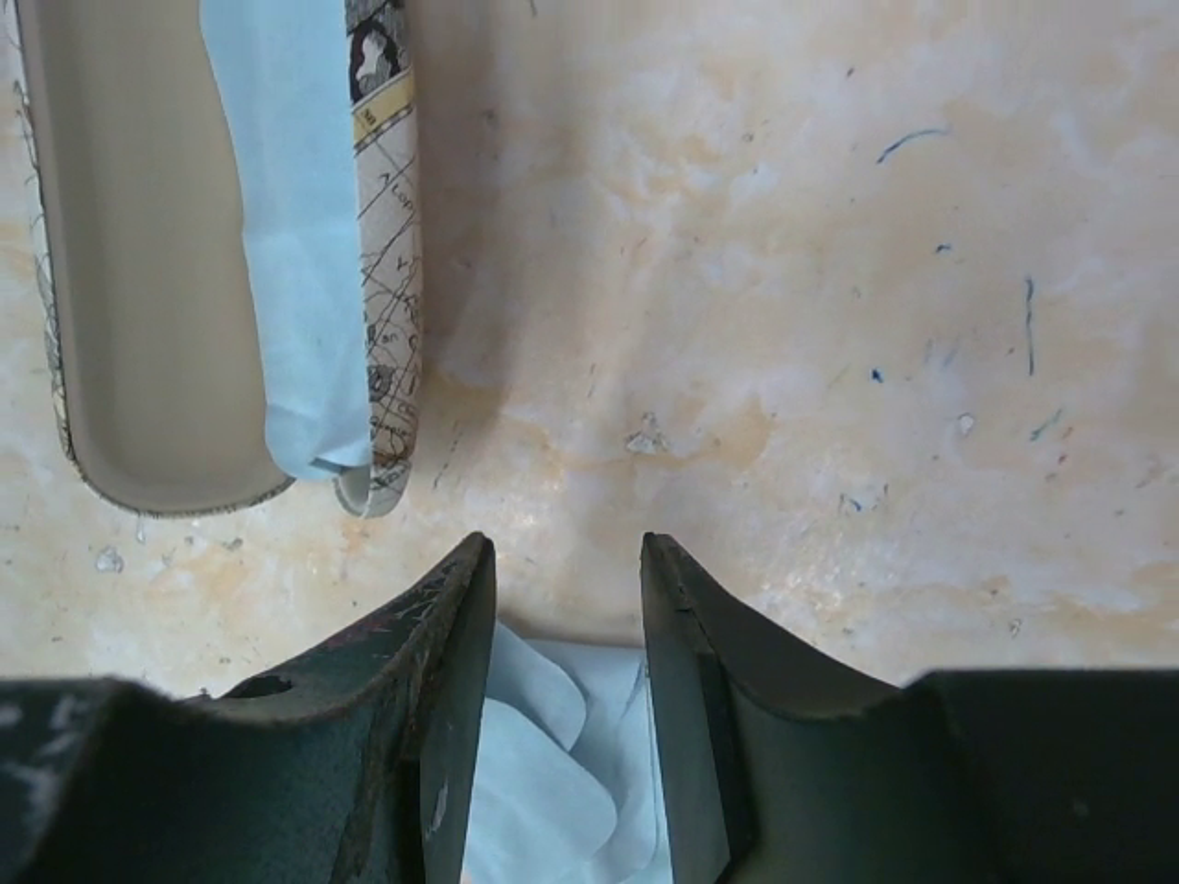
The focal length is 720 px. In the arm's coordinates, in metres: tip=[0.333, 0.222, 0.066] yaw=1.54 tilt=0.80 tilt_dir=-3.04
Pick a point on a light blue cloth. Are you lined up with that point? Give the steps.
Light blue cloth: pixel (277, 50)
Going straight down, the gripper lands at: (598, 505)
Error right in the picture ≈ -0.084 m
Error up in the picture ≈ 0.118 m
Picture right, in the arm's axes = (cos(yaw), sin(yaw)) = (cos(1.54), sin(1.54)) = (0.031, 1.000)
Picture up, in the arm's axes = (-sin(yaw), cos(yaw)) = (-1.000, 0.031)
Move = error right * picture right + error up * picture up = -0.084 * (0.031, 1.000) + 0.118 * (-1.000, 0.031) = (-0.121, -0.080) m
Target = tip + move = (0.333, 0.222) + (-0.121, -0.080) = (0.212, 0.142) m
Distance to move = sqrt((-0.121)^2 + (-0.080)^2) = 0.145 m
Lined up (within 0.02 m)? 0.145 >= 0.02, so no
